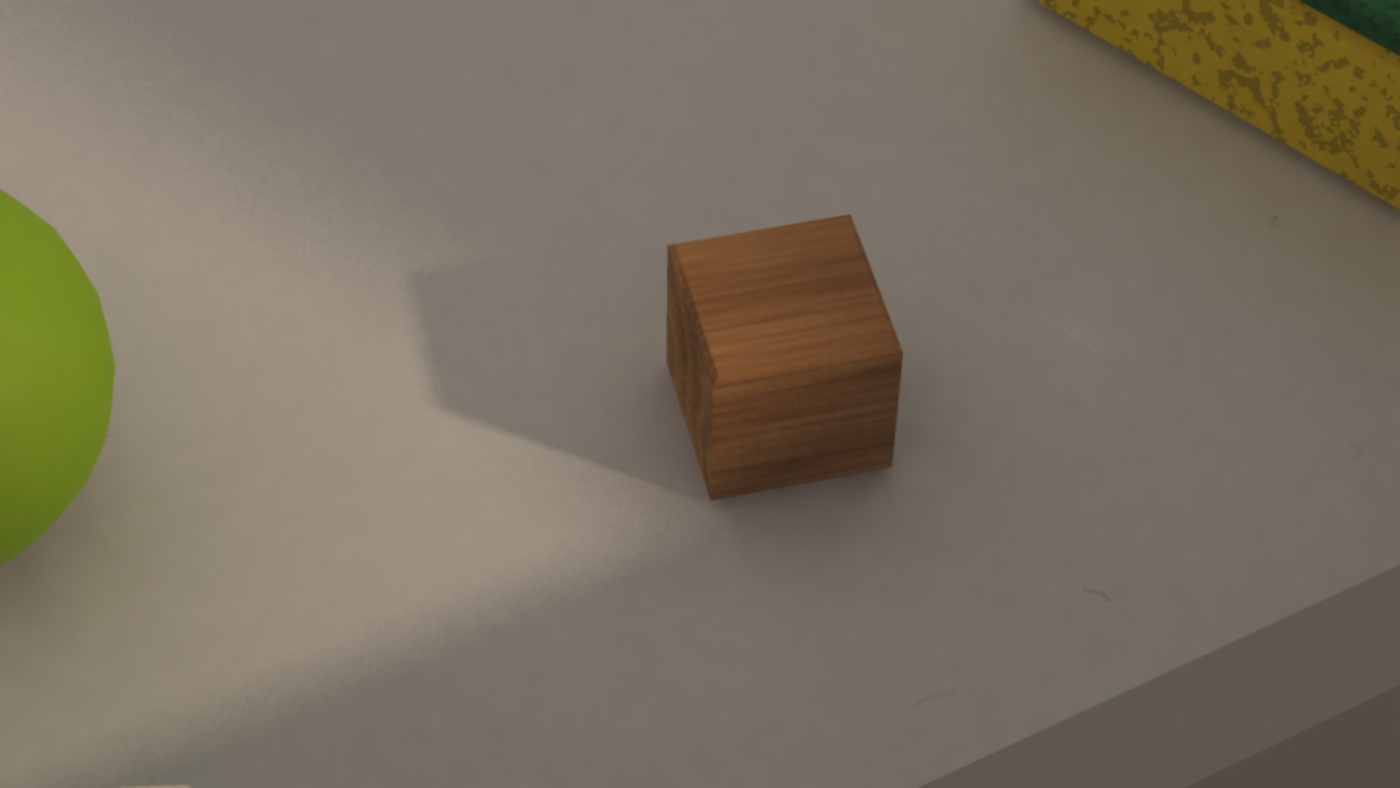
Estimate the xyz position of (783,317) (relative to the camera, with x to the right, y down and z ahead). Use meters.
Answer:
(0.012, -0.011, 0.453)

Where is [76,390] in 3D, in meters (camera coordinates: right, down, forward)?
(-0.084, 0.000, 0.432)

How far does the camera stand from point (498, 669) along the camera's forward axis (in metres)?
0.447

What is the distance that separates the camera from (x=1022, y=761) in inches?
13.72

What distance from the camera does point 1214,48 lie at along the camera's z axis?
1.678 ft

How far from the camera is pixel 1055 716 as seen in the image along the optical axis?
443 mm

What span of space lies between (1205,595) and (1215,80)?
100 millimetres

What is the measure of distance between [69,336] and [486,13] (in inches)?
4.97

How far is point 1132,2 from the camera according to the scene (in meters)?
0.518

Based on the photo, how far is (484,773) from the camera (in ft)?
1.429

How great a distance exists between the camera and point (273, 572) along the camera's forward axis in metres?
0.457

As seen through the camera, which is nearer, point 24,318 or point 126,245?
point 24,318

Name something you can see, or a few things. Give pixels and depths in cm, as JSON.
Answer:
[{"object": "block", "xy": [782, 356], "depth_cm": 44.9}]

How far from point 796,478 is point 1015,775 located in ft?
0.409

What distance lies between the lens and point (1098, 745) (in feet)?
1.148

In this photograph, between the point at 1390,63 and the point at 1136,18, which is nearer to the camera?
the point at 1390,63

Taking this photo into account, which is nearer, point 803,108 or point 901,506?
point 901,506

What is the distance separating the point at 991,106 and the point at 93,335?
0.160m
